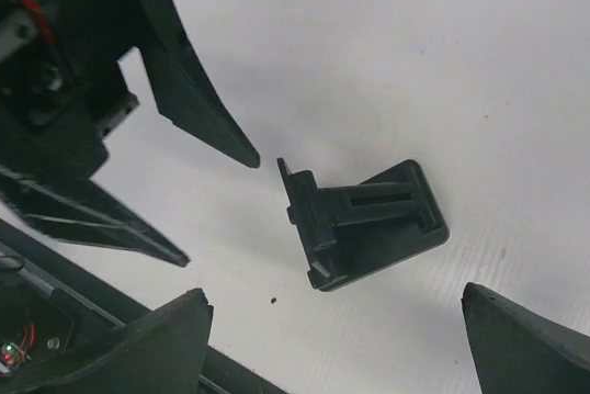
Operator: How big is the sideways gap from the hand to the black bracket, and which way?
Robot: Right: 0.9 cm
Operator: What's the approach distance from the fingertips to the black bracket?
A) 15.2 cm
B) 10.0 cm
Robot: B
